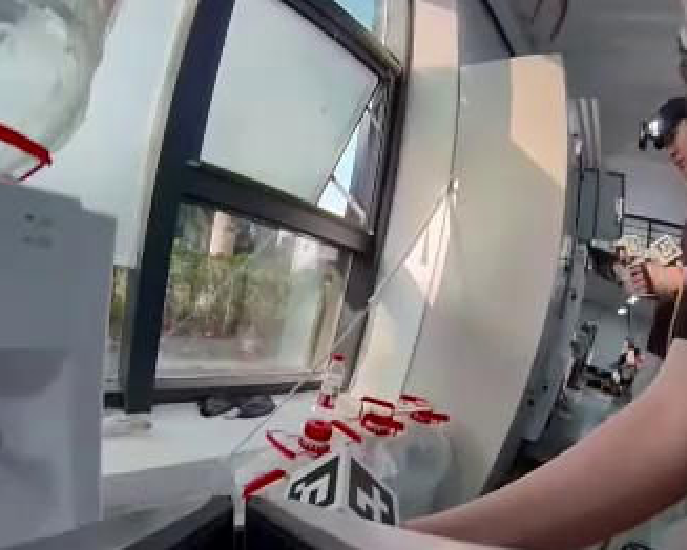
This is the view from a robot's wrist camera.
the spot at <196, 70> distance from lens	74.1 centimetres
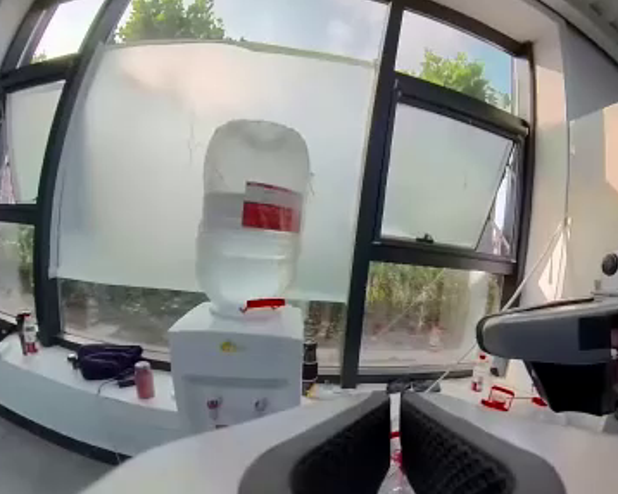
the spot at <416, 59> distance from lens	119.8 centimetres
